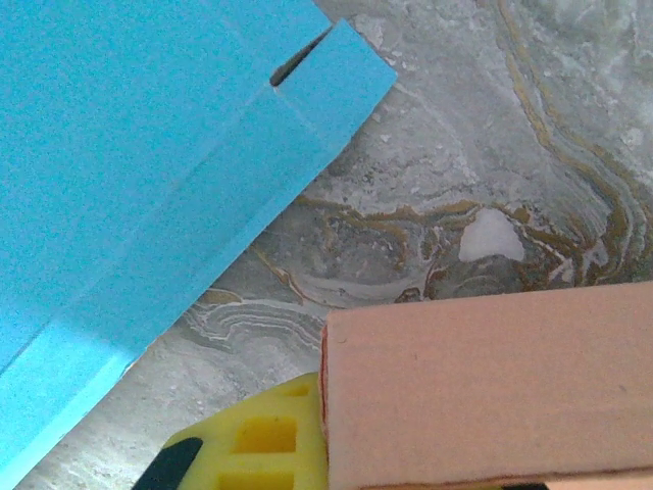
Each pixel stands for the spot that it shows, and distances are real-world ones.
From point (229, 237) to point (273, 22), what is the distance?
0.195 feet

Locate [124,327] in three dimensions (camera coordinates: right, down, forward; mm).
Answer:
(-62, 24, 119)

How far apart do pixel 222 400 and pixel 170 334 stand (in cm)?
3.0

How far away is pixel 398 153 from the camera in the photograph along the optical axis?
128 millimetres

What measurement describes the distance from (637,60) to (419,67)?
6.6 centimetres

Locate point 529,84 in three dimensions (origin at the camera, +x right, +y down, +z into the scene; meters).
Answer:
(0.061, -0.050, 0.123)

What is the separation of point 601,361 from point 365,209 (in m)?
0.081

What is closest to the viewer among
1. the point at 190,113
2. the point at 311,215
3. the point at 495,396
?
the point at 495,396

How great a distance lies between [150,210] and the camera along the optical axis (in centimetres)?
11.0

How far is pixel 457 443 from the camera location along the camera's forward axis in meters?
0.059

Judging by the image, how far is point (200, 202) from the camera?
0.364ft

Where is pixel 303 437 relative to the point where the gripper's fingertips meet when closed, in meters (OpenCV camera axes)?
(-0.006, -0.004, -0.029)

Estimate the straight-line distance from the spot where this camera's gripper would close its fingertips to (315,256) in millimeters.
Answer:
52

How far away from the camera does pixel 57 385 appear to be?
4.77 inches

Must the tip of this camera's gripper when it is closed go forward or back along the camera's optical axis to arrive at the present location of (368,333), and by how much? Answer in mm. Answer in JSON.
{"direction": "back", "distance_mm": 17}

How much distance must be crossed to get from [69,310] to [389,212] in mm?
101

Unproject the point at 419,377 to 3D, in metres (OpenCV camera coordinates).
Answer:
(0.015, 0.022, 0.066)

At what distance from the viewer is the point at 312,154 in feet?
0.363

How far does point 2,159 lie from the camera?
105mm

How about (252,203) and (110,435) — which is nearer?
(252,203)

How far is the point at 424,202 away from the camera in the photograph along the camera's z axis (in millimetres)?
130

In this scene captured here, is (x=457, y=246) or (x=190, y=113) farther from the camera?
(x=457, y=246)

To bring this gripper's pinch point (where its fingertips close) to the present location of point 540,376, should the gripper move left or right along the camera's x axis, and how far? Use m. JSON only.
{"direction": "right", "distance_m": 0.031}

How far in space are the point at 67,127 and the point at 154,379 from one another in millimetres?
88

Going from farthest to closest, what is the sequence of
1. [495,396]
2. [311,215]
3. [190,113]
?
1. [311,215]
2. [190,113]
3. [495,396]

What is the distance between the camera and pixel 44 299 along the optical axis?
114 millimetres
